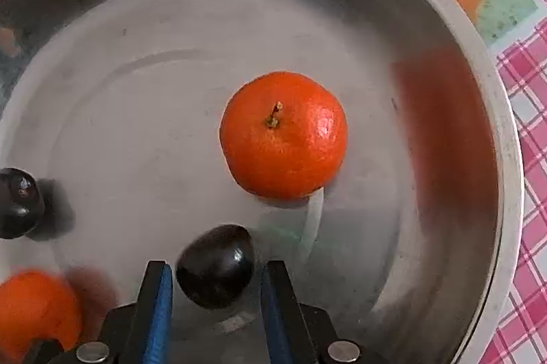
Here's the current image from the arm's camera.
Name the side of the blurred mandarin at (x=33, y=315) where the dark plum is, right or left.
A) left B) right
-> B) right
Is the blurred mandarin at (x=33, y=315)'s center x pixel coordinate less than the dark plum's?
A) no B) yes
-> B) yes
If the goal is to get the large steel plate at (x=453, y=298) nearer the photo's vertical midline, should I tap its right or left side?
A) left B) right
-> B) right
